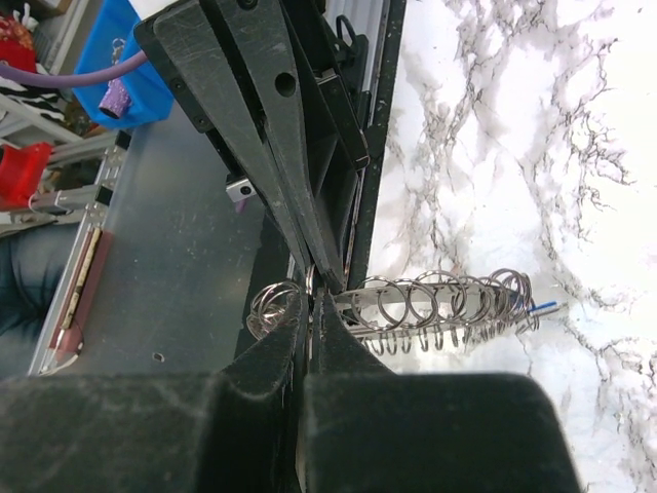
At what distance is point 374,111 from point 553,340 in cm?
32.3

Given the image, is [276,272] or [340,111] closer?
[340,111]

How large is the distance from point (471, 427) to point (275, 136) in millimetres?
141

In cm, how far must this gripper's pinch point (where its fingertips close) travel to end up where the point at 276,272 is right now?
33.6

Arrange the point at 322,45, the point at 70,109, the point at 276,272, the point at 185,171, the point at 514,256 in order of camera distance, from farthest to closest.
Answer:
the point at 70,109 > the point at 185,171 > the point at 276,272 > the point at 514,256 > the point at 322,45

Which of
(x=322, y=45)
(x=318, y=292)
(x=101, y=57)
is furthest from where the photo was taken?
(x=101, y=57)

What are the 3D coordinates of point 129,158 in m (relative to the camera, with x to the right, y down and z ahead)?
(-0.377, -0.168, 0.748)

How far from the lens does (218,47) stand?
153 millimetres

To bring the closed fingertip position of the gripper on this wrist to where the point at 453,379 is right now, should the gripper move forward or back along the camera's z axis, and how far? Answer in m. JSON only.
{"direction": "back", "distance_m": 0.115}

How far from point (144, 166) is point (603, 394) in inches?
28.53

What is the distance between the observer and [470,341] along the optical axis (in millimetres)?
348

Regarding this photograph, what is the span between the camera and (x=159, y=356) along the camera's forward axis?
0.537 m

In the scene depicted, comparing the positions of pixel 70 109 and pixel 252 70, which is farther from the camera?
pixel 70 109

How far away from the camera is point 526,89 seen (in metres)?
0.396

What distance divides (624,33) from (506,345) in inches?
12.01

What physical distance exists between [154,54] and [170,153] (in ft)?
1.841

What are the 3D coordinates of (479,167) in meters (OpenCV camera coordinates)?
(0.146, -0.079, 0.394)

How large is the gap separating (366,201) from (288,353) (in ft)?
1.241

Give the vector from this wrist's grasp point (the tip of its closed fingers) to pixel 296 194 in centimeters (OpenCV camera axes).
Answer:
(-0.7, -4.0, 0.5)

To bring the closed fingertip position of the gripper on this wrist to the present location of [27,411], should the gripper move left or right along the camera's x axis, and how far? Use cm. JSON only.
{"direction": "left", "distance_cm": 1.9}

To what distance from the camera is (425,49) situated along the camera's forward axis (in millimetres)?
477

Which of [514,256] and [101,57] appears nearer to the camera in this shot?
[514,256]

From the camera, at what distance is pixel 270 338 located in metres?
0.101

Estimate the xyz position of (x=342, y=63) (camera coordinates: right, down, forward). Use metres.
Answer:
(0.015, -0.242, 0.524)

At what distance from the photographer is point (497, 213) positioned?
1.218 feet

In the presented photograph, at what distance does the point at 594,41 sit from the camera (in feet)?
1.234

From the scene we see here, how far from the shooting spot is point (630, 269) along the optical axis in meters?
0.305
